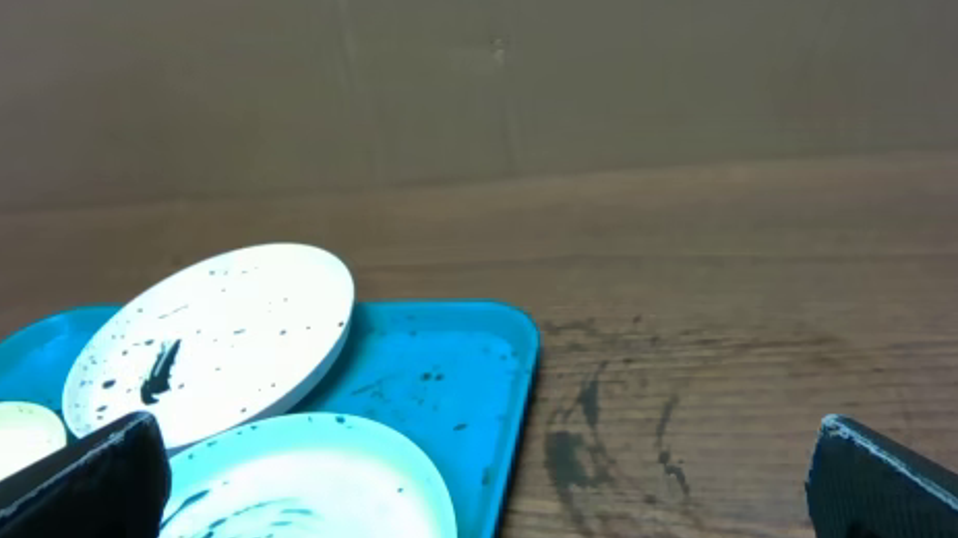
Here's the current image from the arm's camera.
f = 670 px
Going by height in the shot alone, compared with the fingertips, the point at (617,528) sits lower.
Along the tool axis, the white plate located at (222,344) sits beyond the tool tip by 29.1 centimeters.
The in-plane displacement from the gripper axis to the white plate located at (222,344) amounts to 17.5 centimeters to the left and 19.7 centimeters down.
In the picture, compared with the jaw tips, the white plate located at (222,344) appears higher.
